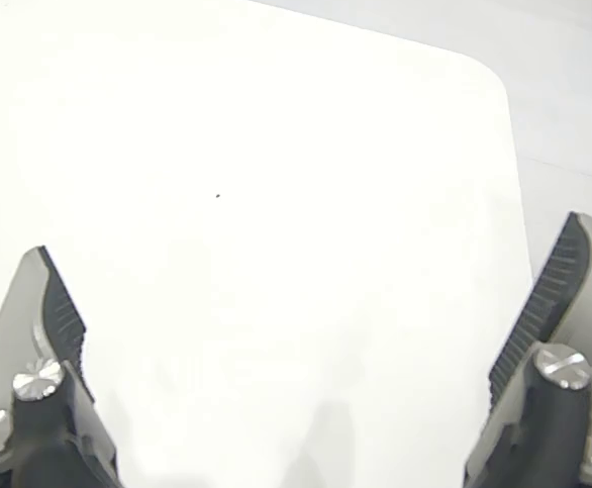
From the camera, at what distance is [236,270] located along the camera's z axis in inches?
12.45

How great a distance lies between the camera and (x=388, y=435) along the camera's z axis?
275mm

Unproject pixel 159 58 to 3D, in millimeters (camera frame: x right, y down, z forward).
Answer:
(-116, -166, 420)

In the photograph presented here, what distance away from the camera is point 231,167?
0.363m

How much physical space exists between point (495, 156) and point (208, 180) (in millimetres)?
251

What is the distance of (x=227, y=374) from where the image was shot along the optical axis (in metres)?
0.278

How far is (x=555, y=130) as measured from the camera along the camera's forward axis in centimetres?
157.9

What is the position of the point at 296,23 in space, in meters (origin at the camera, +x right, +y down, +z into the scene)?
(0.007, -0.226, 0.485)

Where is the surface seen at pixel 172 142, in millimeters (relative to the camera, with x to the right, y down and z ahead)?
(-89, -78, 367)

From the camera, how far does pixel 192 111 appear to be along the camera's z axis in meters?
0.391

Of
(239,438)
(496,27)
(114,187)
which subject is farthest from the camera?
(496,27)

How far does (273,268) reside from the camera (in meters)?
0.322

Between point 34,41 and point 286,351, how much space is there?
34.7cm

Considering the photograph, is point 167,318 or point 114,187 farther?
point 114,187

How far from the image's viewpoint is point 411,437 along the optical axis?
0.908ft

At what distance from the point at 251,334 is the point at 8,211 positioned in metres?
0.180

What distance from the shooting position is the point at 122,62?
40.8cm

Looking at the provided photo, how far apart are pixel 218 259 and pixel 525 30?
2.053 metres

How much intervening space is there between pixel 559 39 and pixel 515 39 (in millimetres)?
214

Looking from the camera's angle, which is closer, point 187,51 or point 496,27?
point 187,51

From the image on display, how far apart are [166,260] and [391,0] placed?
185.4 cm

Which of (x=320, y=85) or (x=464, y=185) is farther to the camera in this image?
(x=320, y=85)

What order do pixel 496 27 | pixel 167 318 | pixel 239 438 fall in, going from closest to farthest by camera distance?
1. pixel 239 438
2. pixel 167 318
3. pixel 496 27
